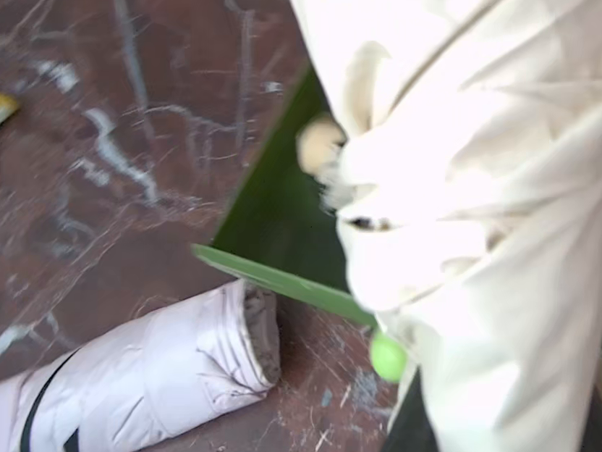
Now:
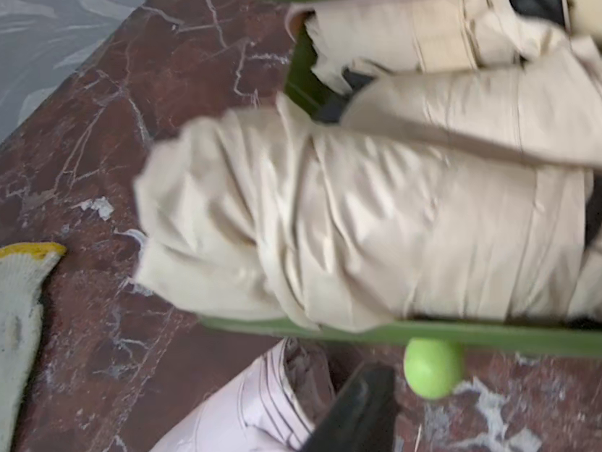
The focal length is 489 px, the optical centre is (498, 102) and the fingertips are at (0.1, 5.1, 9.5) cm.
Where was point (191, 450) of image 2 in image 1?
[139, 357]
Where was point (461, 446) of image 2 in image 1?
[383, 413]
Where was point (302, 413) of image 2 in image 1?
[251, 353]
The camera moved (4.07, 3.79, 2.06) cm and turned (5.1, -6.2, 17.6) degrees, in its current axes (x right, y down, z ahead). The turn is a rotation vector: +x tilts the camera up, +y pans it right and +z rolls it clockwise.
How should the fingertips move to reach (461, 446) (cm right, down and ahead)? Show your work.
Match in image 1: (383, 413)
Lens distortion: small, but non-square pixels can throw off triangulation
Estimated depth ≈ 25.7 cm
Right of the camera ≈ -1.9 cm
Down from the camera ≈ 16.9 cm
From the fingertips = (right, down, depth) - fingertips = (-1.9, 16.9, 25.7) - (0.1, 5.1, 9.5) = (-2.0, 11.8, 16.2) cm
Would closing now pinch that exact spot? no
